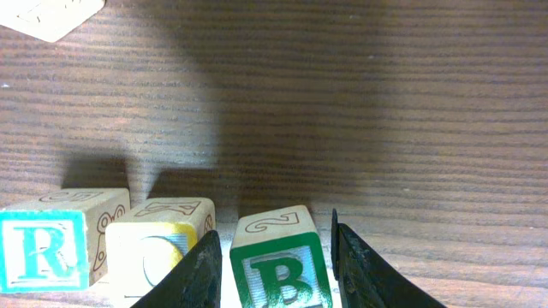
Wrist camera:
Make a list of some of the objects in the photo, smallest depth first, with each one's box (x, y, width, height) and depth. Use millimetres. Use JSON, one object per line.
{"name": "teal letter block", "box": [230, 205, 102, 103], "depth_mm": 82}
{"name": "teal letter block", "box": [0, 189, 129, 104], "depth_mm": 88}
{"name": "yellow toy block", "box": [106, 198, 109, 107], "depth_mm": 90}

